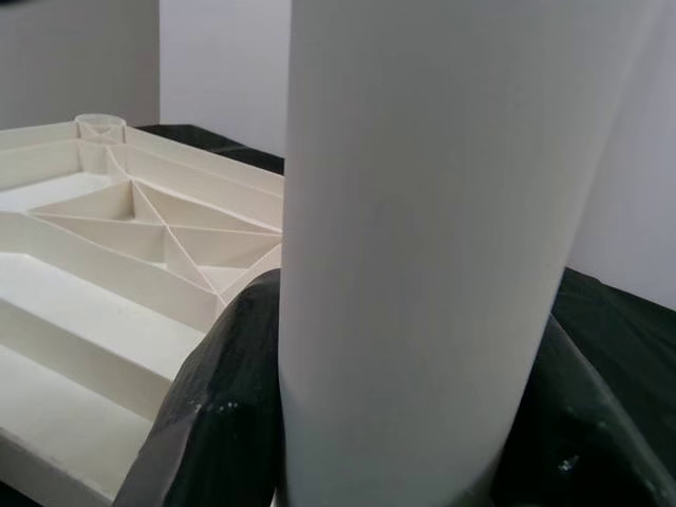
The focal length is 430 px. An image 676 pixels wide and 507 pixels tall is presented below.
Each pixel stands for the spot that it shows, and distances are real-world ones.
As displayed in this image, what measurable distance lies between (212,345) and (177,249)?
10.33 inches

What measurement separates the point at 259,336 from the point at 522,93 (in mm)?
47

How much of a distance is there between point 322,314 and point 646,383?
1.078ft

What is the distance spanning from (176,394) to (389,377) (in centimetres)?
2.9

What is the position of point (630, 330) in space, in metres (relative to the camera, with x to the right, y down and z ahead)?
(0.248, 0.068, 0.353)

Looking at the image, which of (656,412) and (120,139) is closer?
(656,412)

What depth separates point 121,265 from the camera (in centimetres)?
27.5

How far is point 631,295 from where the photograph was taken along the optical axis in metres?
0.42

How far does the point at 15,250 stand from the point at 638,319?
0.50 m

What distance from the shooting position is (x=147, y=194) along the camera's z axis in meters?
0.38

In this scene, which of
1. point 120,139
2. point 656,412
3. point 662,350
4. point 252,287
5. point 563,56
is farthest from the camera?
point 120,139

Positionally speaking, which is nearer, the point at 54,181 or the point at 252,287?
the point at 252,287

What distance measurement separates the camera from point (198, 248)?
32.7cm

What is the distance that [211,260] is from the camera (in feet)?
1.08

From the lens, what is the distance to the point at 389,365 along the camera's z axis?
0.05 m

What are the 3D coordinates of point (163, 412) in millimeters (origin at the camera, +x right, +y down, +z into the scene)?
(-23, 22, 57)

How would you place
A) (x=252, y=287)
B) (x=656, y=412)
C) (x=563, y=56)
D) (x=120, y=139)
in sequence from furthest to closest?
1. (x=120, y=139)
2. (x=656, y=412)
3. (x=252, y=287)
4. (x=563, y=56)

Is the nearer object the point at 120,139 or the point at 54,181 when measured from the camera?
the point at 54,181

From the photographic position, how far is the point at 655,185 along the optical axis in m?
0.39

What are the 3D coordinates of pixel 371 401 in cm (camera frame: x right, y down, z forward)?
(0.5, 1.9, 5.3)

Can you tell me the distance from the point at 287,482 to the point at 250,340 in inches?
0.83

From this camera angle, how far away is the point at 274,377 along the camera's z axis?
5.9 cm

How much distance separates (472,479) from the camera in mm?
58
